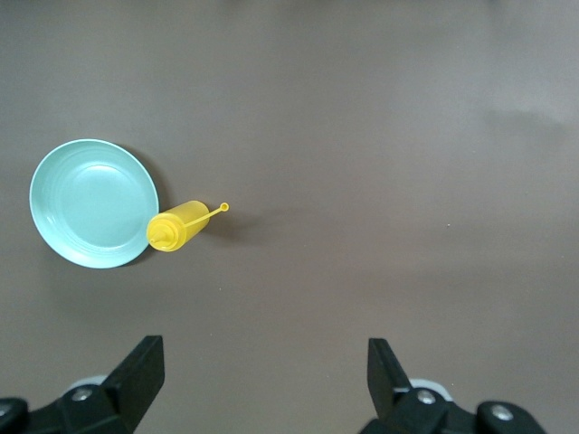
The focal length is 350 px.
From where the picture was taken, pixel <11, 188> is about 551 mm away.
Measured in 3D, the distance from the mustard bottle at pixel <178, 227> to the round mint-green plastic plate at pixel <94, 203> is 228 mm.
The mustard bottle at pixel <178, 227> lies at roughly 412 mm from the camera.
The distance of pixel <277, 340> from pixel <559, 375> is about 485 mm.
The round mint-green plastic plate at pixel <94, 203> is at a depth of 549 mm.
